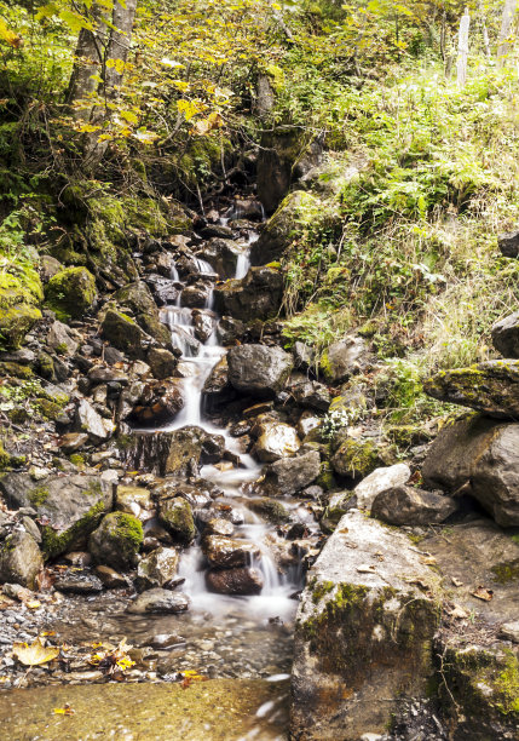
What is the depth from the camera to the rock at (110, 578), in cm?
469.5
